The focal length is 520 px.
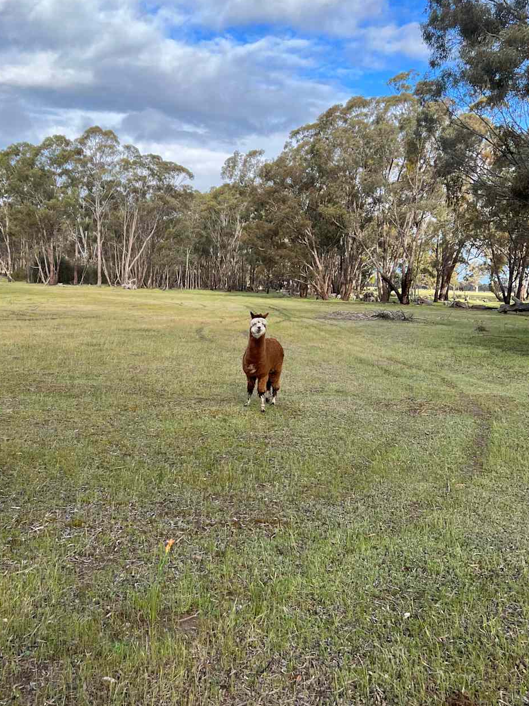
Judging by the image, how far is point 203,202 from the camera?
5855cm

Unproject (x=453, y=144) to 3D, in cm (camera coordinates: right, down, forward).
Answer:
(619, -686, 1782)

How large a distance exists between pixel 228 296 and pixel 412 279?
13.4m

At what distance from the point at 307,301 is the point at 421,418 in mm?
30280

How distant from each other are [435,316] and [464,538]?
23.6 meters

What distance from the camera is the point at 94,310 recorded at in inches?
783

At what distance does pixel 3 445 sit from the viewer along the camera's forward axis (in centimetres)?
457

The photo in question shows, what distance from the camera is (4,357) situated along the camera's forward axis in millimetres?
8932

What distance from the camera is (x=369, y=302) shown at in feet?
129

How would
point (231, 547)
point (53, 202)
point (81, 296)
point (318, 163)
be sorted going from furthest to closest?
point (53, 202) > point (318, 163) > point (81, 296) > point (231, 547)

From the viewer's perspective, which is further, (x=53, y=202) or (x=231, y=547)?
(x=53, y=202)

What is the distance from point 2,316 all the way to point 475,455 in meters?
15.0

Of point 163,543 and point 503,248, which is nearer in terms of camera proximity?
point 163,543

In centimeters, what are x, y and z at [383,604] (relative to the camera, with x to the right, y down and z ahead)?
(59, 126, 262)

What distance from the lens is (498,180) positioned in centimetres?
1746

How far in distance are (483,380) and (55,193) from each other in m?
48.6

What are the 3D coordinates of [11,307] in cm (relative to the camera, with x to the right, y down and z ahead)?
(-964, -175, 1953)

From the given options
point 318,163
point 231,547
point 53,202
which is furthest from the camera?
point 53,202

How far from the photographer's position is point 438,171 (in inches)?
750

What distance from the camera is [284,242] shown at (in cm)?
4630

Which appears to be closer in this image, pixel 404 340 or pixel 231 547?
pixel 231 547

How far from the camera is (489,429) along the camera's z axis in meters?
5.96

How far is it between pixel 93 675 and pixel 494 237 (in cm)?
4055
